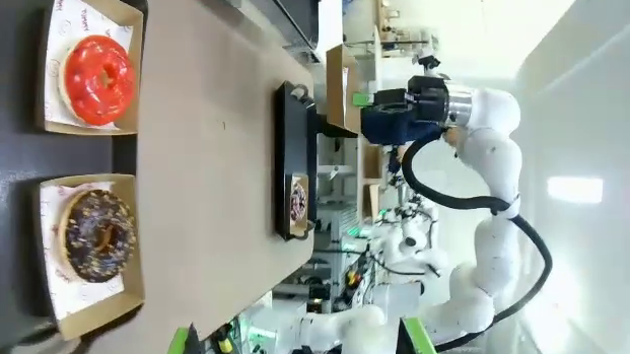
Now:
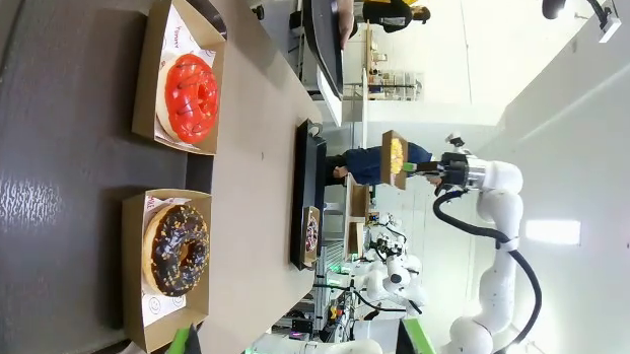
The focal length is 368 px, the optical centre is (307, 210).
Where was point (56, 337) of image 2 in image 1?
out of view
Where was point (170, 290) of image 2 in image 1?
[89, 277]
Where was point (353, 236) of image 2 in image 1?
[368, 199]
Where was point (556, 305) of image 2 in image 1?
[577, 265]
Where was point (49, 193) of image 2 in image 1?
out of view
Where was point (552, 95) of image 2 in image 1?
[569, 47]
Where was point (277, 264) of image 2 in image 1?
[259, 236]
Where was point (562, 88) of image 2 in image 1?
[578, 40]
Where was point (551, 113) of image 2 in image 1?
[569, 65]
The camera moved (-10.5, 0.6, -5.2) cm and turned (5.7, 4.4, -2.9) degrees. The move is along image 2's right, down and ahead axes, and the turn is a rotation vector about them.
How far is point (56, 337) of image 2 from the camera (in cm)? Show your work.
Match in image 1: out of view, so can't triangulate
Depth by eye: about 22.7 cm
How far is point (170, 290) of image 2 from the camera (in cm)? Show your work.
Match in image 1: (89, 277)
Lens distortion: too large to triangulate
Depth by eye: about 34.3 cm
